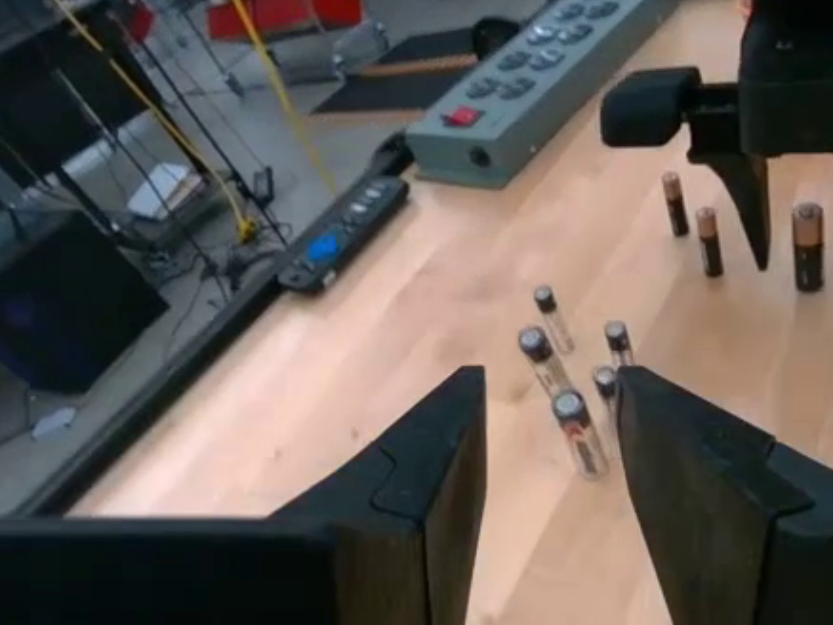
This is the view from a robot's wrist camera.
In a horizontally flipped copy of this photo, which side would the copper-topped battery at (675, 208) be on compared with the copper-and-black battery at (807, 212), right or left?

right

Using only one horizontal arrow key, which one, left or right, walks a crosshair from the copper-topped battery at (675, 208) onto the copper-and-black battery at (807, 212)?

right

